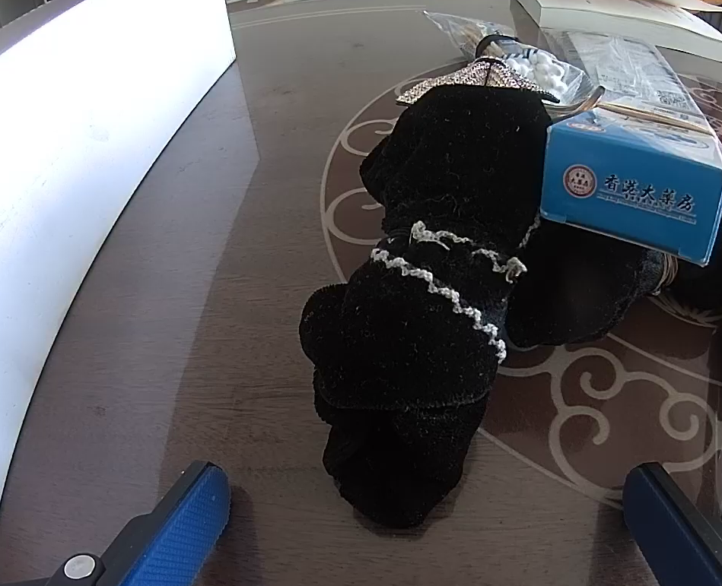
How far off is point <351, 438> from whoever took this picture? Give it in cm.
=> Estimated at 9.6 cm.
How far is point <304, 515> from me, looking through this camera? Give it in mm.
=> The camera is 107 mm from point <304, 515>.
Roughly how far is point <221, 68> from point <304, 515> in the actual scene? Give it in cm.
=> Just about 30.5 cm.
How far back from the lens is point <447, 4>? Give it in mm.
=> Looks like 387 mm.
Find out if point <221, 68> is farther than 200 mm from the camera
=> yep
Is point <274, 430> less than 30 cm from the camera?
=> yep
